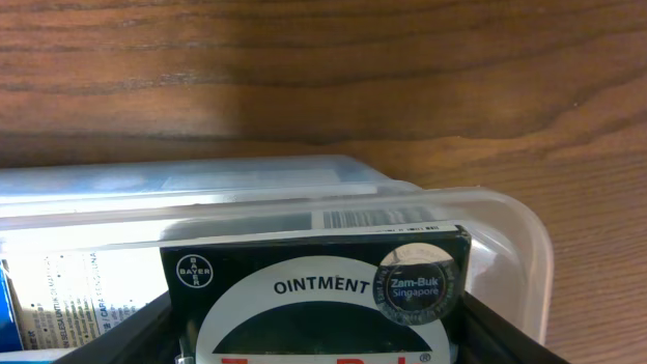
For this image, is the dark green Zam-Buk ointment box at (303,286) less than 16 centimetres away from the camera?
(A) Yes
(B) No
A
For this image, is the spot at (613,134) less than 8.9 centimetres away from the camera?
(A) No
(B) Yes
A
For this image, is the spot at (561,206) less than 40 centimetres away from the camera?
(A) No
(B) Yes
B
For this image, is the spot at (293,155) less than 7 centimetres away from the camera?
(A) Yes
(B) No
B
